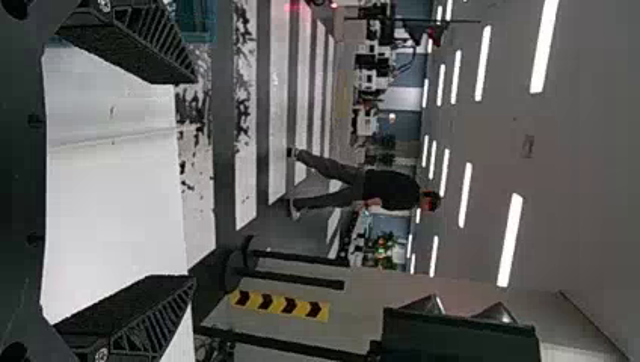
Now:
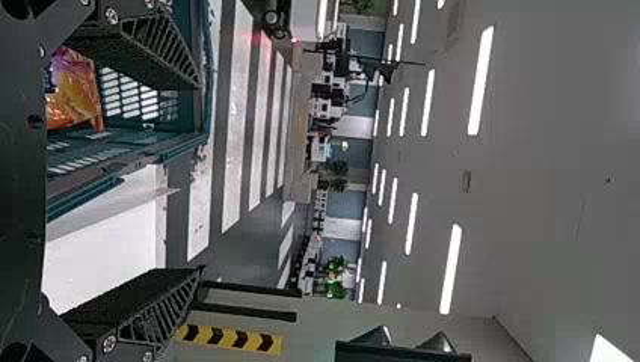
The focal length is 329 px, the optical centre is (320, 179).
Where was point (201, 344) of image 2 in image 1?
[252, 309]
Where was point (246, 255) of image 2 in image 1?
[295, 228]
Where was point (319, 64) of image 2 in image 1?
[362, 32]
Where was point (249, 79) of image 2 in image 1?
[290, 48]
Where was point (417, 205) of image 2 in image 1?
[471, 176]
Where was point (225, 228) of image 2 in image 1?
[272, 200]
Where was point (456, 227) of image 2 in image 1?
[516, 197]
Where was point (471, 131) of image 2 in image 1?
[534, 89]
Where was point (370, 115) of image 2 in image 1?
[418, 85]
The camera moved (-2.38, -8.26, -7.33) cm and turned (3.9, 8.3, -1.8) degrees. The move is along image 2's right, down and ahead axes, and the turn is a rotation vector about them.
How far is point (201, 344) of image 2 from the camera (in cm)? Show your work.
Same point in image 1: (252, 309)
Lens distortion: small
Without the rotation = (252, 309) rotated by (-3.9, -8.3, 1.8) degrees = (193, 339)
Parallax in x = 193 - 201 = -8 px, too small to triangulate
Estimated depth: about 246.3 cm
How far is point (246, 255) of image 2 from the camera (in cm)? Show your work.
Same point in image 1: (295, 228)
Lens distortion: small
Without the rotation = (295, 228) rotated by (-3.9, -8.3, 1.8) degrees = (244, 251)
Parallax in y = 251 - 255 = -4 px, too small to triangulate
Estimated depth: about 433.3 cm
